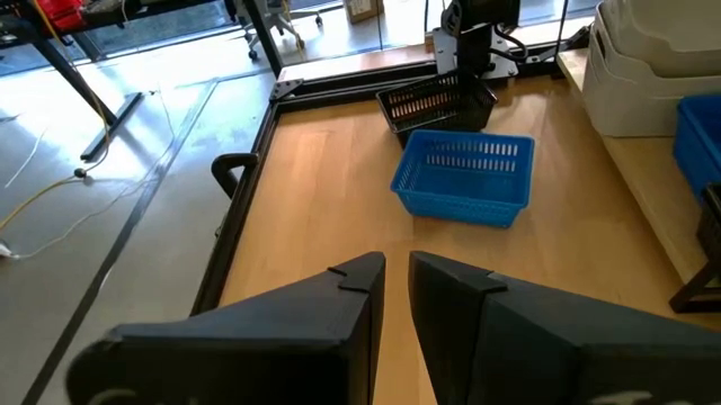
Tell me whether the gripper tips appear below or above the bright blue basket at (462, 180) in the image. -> below
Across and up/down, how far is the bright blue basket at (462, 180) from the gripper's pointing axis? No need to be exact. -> 13 cm to the right and 8 cm down
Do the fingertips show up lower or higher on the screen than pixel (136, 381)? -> higher
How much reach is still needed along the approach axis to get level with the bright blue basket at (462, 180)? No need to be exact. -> approximately 40 cm
